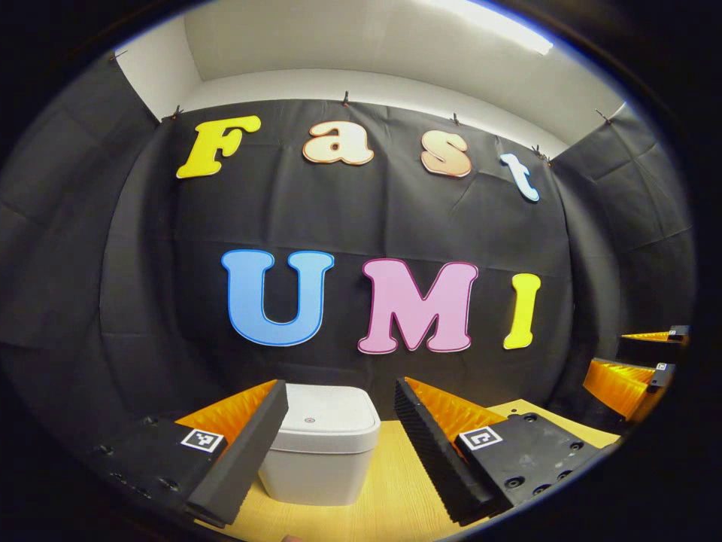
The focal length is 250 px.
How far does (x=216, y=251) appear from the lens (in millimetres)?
638

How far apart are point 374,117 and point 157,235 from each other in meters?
0.923

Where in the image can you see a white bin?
[323,452]

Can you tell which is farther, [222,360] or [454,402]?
[222,360]

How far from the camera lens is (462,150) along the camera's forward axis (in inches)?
29.75

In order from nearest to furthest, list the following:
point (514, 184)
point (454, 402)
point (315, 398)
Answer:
point (454, 402), point (315, 398), point (514, 184)

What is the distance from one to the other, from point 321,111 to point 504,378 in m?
1.314

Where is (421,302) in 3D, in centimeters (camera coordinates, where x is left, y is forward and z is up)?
(-17.5, 66.9, -10.0)

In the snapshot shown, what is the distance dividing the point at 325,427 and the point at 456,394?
2.007 ft

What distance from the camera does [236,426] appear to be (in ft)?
0.241

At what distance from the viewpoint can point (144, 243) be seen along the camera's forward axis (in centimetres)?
58.1

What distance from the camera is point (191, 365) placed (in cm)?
61.7

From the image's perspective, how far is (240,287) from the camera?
63.0 centimetres

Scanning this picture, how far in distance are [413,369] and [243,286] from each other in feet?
1.907

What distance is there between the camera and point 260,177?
2.194ft

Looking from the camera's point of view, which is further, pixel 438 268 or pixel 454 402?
pixel 438 268

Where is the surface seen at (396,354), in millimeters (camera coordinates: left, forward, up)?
(-110, 667, -277)

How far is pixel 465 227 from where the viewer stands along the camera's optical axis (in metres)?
0.699
